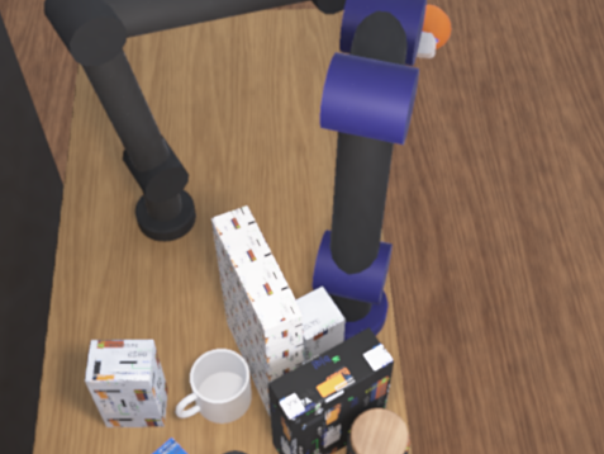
> Quick one: depth of the jar at <376, 453>? Roughly is fine.
Depth: 4 ft.
> Quick one: depth of the box at <327, 400>? Roughly is fine.
Depth: 4 ft.
> Quick one: depth of the spot at <403, 79>? Roughly is fine.
Depth: 4 ft.
> Quick one: depth of the spot at <350, 356>? Roughly is fine.
Depth: 4 ft.
> Quick one: depth of the spot at <215, 34>? Roughly is fine.
Depth: 6 ft.
> Quick one: depth of the spot at <25, 412>? Roughly is fine.
Depth: 6 ft.
> How do the spot at <189, 201> and the spot at <360, 289> compare, which is closer to the camera?
Closer: the spot at <360, 289>
